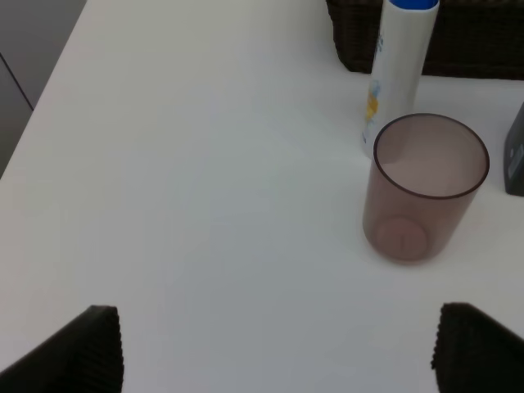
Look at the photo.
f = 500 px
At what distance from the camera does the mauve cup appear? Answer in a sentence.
From the viewpoint of this photo, the mauve cup is 368 millimetres away.
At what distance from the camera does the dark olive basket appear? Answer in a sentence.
From the viewpoint of this photo, the dark olive basket is 456 millimetres away.
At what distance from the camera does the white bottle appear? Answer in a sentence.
From the viewpoint of this photo, the white bottle is 350 millimetres away.
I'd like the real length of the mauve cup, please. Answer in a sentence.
The length of the mauve cup is about 108 millimetres.
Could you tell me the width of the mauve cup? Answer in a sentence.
For the mauve cup, the width is 68 millimetres.
